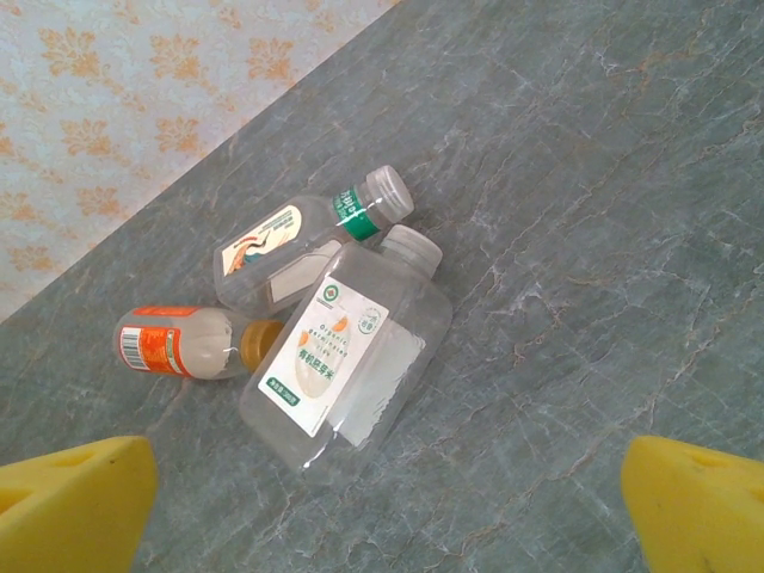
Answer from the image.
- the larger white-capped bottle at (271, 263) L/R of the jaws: left
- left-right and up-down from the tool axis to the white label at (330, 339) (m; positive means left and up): 0.036, -0.088
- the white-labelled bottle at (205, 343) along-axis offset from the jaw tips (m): 0.232
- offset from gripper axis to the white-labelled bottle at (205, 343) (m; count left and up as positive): 0.139, -0.125
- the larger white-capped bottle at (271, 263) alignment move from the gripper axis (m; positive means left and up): 0.085, -0.065
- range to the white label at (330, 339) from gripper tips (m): 0.202
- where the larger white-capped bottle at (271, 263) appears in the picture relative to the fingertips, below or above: above
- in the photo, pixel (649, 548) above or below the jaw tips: below
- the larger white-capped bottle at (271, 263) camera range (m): 0.342
